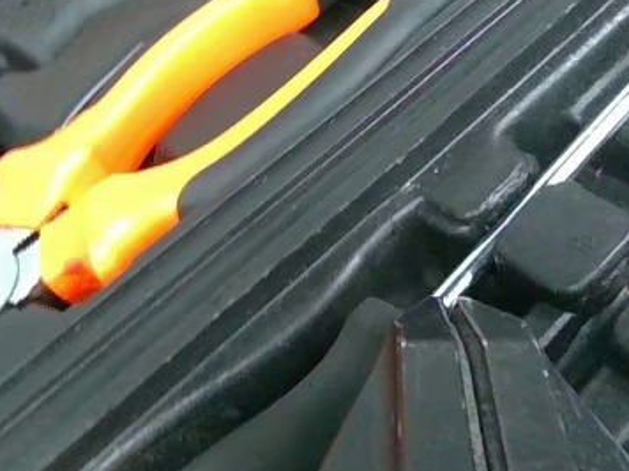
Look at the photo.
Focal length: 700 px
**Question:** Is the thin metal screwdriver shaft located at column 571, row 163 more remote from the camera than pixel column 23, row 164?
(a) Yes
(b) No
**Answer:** b

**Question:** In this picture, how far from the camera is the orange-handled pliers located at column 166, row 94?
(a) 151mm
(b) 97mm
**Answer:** a

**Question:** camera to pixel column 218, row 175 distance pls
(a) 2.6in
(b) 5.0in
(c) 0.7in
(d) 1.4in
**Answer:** b

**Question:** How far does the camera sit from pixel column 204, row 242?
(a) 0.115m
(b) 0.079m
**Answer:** a

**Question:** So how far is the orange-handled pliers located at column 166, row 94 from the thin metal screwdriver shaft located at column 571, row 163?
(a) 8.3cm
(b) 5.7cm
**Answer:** a

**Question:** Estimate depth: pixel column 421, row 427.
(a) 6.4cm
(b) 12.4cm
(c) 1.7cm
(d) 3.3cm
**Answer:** a

